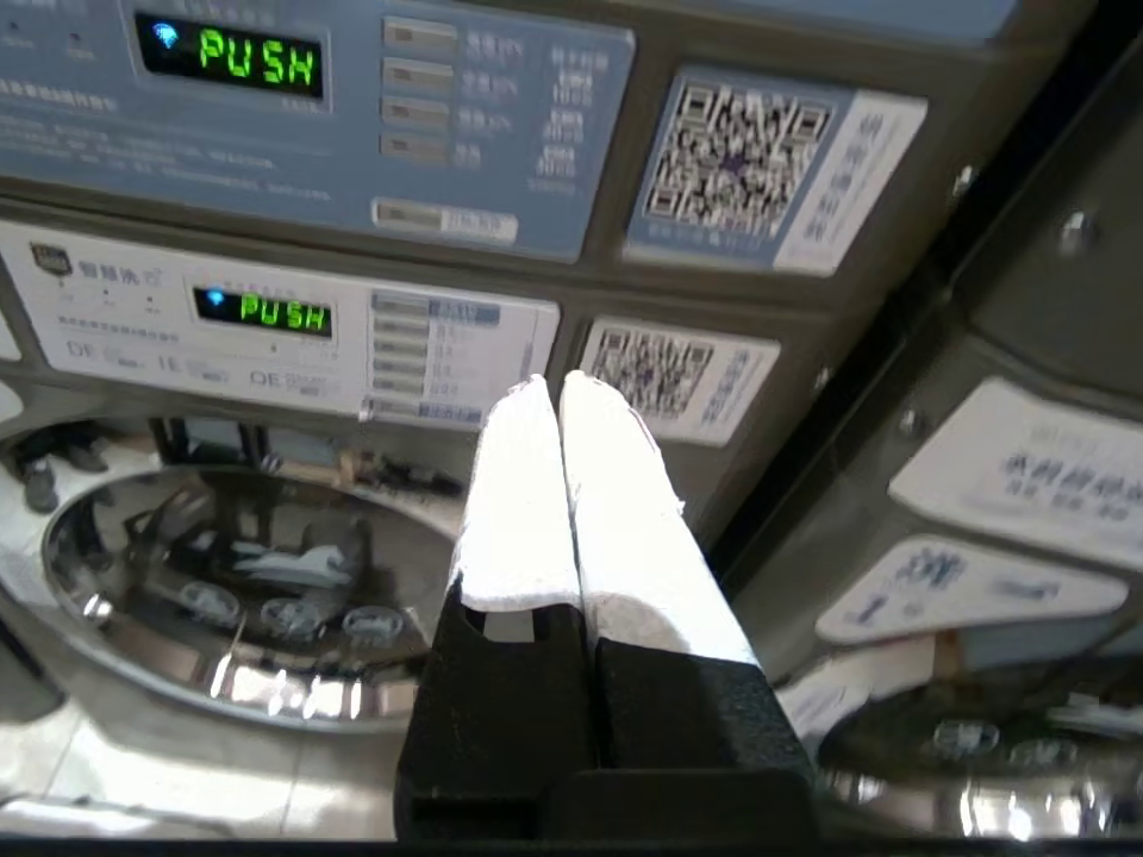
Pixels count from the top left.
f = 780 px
**Question:** Which way sideways should the QR label located at <745, 132> move so that it sits halfway across the photo horizontally? Format: JSON
**Answer:** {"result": "left"}

**Question:** Is a finger opening of 0.04 m too small for the QR label located at <745, 132>? Format: JSON
**Answer:** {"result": true}

